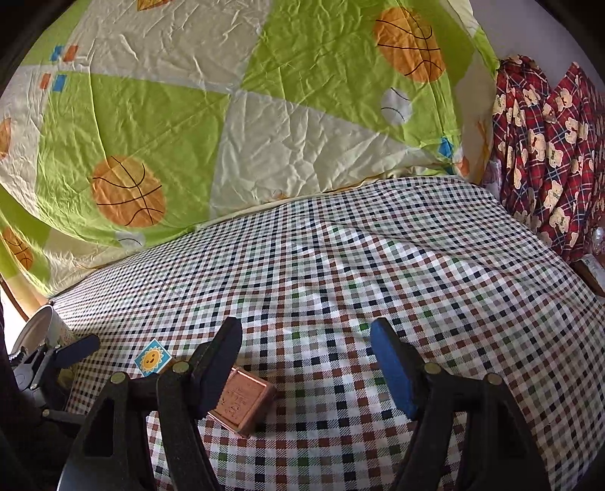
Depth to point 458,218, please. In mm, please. 259
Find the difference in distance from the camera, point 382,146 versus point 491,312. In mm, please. 196
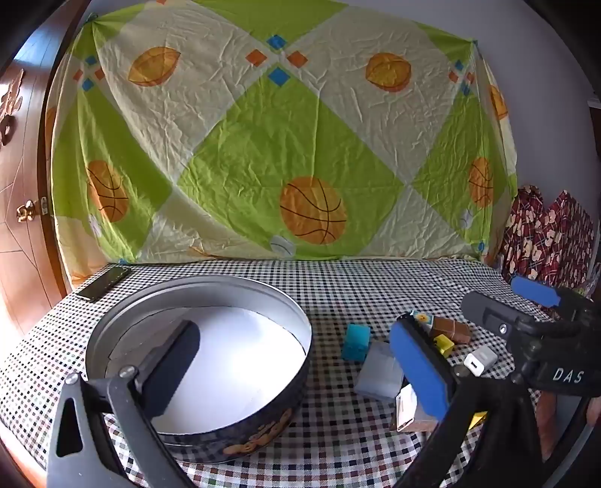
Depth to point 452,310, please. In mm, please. 365
